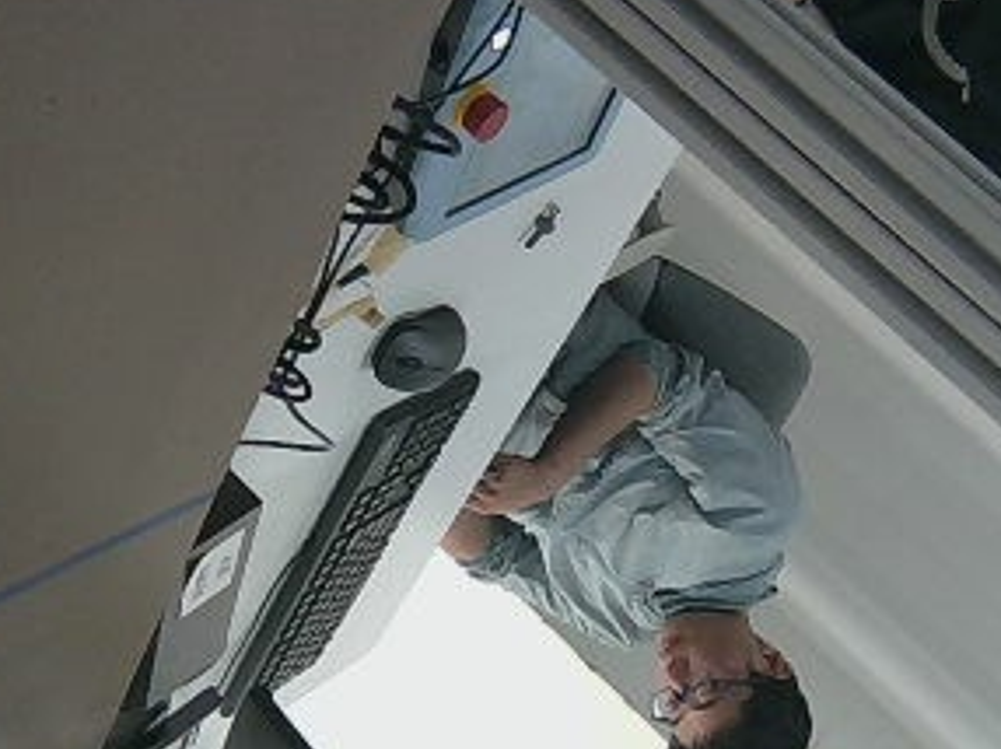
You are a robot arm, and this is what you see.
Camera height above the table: 12.8 inches.
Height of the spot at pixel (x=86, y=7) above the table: 0.0 inches.
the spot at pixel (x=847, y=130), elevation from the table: 7.5 inches.
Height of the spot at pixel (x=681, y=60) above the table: 4.8 inches.
